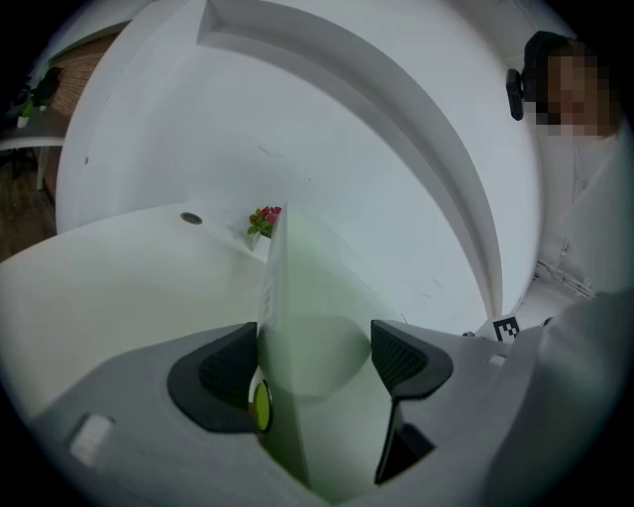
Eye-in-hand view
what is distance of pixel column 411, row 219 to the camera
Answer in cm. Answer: Roughly 59.5 cm.
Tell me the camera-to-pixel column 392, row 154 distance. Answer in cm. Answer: Roughly 49.0 cm.
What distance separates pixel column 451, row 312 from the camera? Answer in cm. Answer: Roughly 95.7 cm.
